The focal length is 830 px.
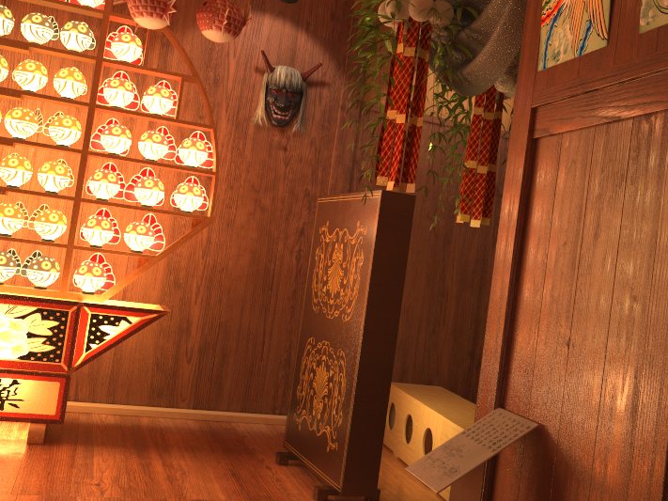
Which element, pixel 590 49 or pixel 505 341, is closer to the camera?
pixel 590 49

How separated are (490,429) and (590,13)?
1239 millimetres

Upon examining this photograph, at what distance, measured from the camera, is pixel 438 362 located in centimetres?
512

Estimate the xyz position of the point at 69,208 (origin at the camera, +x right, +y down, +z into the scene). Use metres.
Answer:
(-1.39, -0.23, 4.55)

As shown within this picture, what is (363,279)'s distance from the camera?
3.33m

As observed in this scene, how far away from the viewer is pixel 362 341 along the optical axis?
325cm

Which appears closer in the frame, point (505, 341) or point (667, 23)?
point (667, 23)

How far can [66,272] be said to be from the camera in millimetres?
3953

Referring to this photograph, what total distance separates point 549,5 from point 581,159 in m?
0.55

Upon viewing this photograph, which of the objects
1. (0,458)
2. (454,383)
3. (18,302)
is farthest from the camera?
(454,383)

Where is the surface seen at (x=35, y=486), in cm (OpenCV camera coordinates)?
(-107, 85, 314)

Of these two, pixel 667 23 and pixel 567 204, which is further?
pixel 567 204

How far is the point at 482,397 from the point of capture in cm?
264

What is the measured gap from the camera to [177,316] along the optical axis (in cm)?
471

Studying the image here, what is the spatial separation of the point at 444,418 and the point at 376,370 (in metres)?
0.56

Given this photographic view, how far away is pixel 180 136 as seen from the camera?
4.69m

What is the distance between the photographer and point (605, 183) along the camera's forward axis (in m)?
2.16

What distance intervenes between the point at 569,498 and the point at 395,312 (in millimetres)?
1283

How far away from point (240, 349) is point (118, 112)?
1.53 m

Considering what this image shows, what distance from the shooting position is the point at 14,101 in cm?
447

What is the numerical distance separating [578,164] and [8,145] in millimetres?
2668

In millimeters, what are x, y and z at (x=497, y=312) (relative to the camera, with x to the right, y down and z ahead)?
(520, 198, 2613)

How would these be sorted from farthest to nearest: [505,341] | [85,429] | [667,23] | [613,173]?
[85,429] > [505,341] > [613,173] > [667,23]
